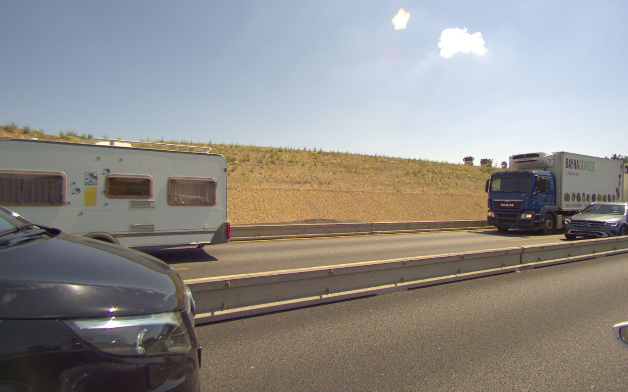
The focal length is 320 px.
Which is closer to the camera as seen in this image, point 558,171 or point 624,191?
point 558,171

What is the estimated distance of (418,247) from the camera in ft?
32.2

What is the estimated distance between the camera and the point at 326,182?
4754 centimetres

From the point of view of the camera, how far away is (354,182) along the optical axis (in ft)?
166

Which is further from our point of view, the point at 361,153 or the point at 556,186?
the point at 361,153

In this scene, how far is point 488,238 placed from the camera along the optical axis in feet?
40.8

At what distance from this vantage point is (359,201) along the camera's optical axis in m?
45.2

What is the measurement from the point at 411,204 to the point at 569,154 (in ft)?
109

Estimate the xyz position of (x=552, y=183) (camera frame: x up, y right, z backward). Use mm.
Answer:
(733, 11823, -16115)

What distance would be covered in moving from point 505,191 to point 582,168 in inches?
192

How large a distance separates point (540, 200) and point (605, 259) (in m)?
7.76

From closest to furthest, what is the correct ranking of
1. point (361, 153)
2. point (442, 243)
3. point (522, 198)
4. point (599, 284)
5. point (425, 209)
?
1. point (599, 284)
2. point (442, 243)
3. point (522, 198)
4. point (425, 209)
5. point (361, 153)

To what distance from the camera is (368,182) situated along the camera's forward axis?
52087 millimetres

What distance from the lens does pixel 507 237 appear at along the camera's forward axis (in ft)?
42.7

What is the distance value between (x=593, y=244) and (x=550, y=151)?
29.3 ft

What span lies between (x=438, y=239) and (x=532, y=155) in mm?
8966

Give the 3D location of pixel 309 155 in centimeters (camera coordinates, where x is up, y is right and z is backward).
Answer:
(755, -132, -5972)

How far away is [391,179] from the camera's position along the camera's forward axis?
62.4m

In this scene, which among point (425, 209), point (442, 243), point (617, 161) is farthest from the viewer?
point (425, 209)

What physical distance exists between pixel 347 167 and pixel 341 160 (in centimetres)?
315

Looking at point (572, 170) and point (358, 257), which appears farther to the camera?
point (572, 170)

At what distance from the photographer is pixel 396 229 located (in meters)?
15.0

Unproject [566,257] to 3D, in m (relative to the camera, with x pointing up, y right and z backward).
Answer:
(-1.48, 6.52, -8.38)
